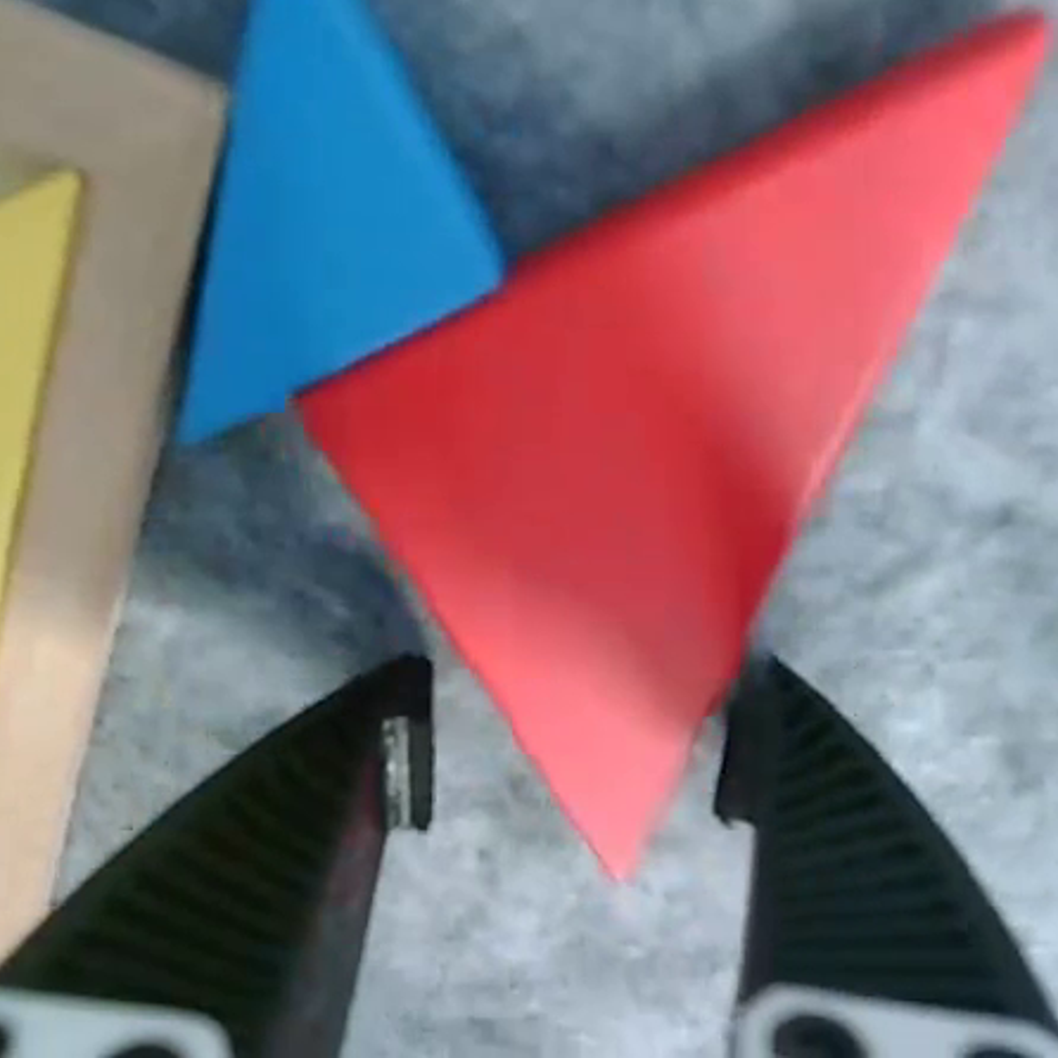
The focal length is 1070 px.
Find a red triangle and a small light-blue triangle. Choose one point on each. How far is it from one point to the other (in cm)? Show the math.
Red triangle: at (594, 459), depth ≈ 9.7 cm
Small light-blue triangle: at (349, 228), depth ≈ 8.8 cm
Offset in the image plane ≈ 2.8 cm
Depth offset = 9.7 − 8.8 = 0.9 cm
Straight-line distance = √(offset in the image plane² + depth offset²) = √(2.8² + 0.9²) = 2.9 cm
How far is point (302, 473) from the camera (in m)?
0.110
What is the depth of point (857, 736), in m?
0.103
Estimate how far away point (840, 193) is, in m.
0.084
